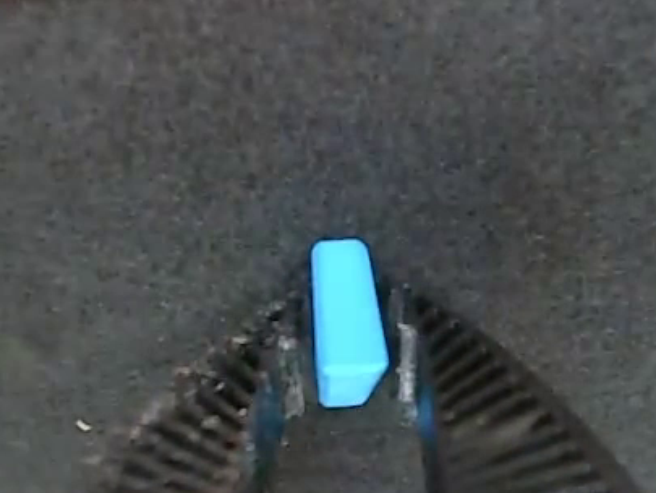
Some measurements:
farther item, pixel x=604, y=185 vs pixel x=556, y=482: Pixel x=604, y=185.
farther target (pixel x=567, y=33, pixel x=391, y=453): Pixel x=391, y=453.
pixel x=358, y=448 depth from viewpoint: 14.9 cm.
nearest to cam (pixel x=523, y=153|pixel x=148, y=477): Pixel x=148, y=477.
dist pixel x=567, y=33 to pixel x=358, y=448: 8.9 cm.
